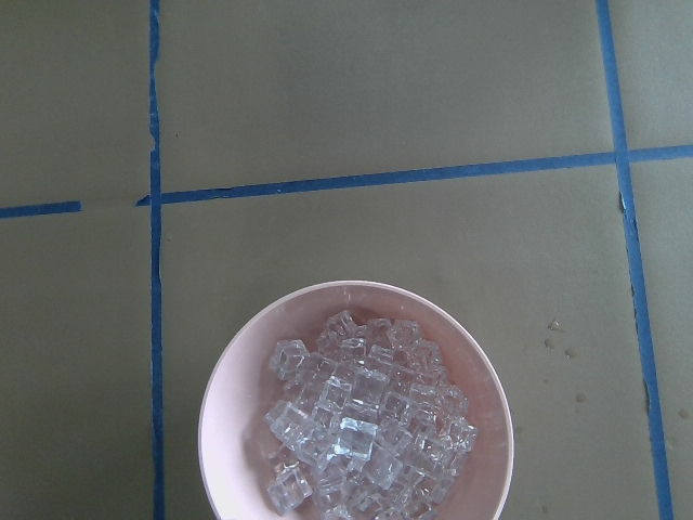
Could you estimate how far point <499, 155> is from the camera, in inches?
16.8 in
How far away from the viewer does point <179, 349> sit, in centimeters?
43.8 cm
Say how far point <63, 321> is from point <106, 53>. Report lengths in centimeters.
25.5 cm
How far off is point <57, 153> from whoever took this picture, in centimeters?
47.1 cm
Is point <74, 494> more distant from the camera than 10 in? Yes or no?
yes
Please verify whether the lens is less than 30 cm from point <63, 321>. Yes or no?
no
